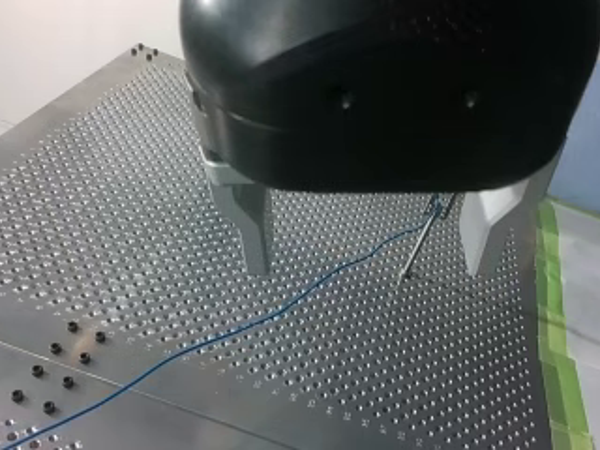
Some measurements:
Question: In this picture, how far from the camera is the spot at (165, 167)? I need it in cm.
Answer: 85.0 cm

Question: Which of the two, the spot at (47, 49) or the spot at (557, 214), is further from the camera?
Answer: the spot at (47, 49)

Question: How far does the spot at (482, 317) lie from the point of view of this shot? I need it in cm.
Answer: 76.1 cm

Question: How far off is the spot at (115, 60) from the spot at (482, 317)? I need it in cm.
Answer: 77.8 cm

